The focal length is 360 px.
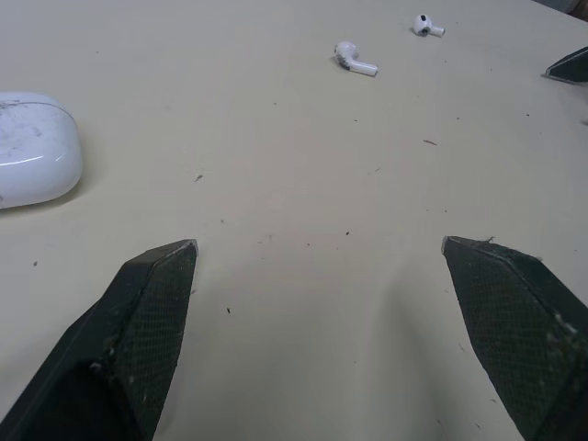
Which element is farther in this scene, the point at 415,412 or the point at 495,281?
the point at 415,412

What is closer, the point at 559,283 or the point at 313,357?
the point at 559,283

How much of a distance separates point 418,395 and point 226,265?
6.9 cm

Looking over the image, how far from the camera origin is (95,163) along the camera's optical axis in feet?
0.441

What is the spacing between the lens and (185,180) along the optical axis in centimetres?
13.9

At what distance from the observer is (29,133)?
0.113 meters

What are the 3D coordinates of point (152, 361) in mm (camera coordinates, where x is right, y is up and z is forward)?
(-27, -27, 69)

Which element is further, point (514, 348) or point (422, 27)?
point (422, 27)

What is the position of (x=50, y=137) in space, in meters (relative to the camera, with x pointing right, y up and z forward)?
(-0.079, 0.027, 0.116)

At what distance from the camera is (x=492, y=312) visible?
0.251 feet

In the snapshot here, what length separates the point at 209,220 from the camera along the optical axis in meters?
0.129

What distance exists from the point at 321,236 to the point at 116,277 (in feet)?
0.259

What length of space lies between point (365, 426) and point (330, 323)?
29 mm

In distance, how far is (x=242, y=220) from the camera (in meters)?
0.132

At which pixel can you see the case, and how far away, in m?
(34, 148), 0.112 m

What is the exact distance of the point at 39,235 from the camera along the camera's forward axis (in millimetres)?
111

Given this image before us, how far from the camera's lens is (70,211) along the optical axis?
0.388ft

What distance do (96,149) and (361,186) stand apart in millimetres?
108
